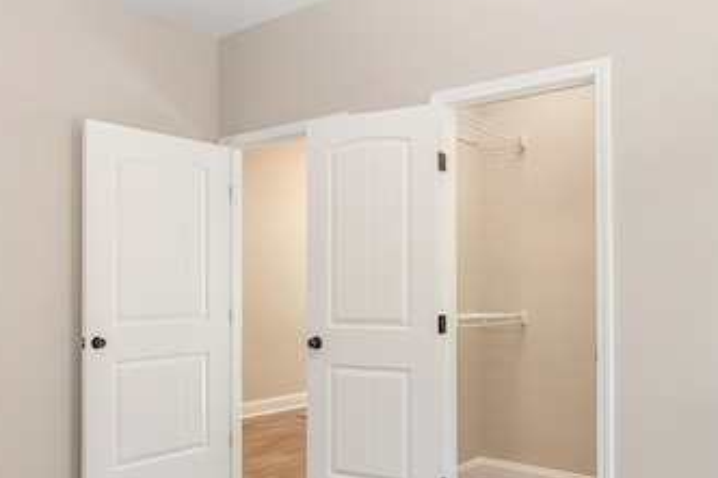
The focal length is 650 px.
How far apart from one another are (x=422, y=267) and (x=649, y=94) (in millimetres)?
1161

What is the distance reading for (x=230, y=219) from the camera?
13.1 ft

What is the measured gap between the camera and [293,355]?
643 cm

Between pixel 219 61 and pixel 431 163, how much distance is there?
1.85 metres

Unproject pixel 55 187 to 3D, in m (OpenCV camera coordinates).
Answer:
(-1.54, -0.25, 3.37)

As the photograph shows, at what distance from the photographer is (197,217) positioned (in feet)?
12.4

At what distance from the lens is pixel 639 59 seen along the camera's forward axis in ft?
8.38

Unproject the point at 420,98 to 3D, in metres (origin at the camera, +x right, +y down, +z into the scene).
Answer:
(0.30, -0.67, 3.20)

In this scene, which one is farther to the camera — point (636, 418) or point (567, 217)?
point (567, 217)

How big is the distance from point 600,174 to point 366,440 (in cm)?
161

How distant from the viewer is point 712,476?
2.27m

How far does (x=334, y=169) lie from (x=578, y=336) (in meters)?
1.72

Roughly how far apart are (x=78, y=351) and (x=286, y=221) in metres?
3.27

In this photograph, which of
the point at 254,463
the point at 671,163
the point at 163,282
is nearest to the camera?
the point at 671,163

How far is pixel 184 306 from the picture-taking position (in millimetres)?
3677

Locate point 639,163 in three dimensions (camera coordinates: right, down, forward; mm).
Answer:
(1072, -283, 2519)

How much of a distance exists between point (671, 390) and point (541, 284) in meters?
1.55

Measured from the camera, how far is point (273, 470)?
4.24 m

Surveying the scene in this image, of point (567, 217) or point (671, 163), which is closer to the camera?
point (671, 163)

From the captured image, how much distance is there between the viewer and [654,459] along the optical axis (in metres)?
2.40

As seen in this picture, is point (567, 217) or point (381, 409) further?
point (567, 217)

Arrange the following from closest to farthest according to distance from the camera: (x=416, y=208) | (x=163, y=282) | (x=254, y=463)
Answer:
(x=416, y=208), (x=163, y=282), (x=254, y=463)

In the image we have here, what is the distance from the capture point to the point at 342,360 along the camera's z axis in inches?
126
